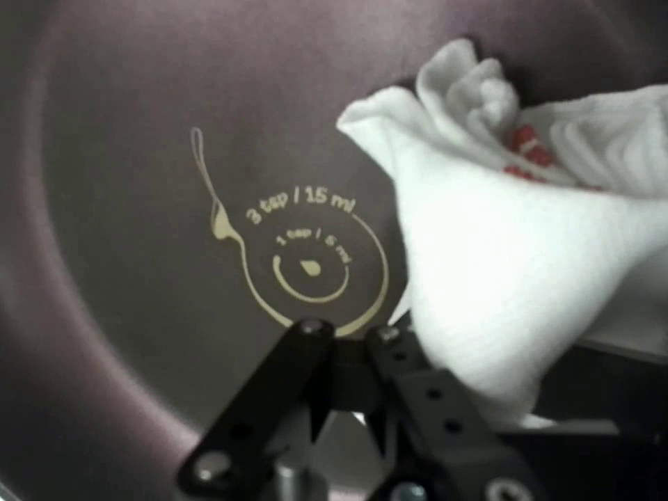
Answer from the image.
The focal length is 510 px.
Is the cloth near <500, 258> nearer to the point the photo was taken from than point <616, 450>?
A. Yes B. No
B. No
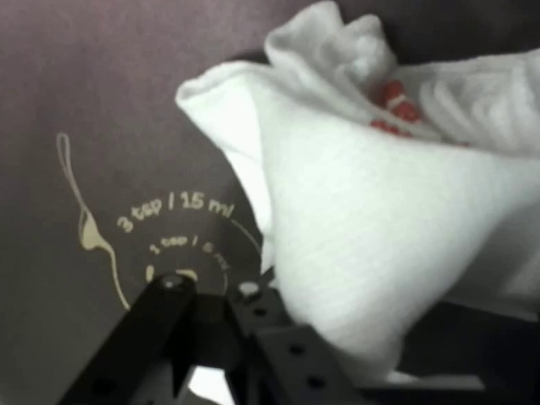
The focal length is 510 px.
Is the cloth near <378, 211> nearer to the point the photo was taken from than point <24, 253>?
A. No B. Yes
B. Yes
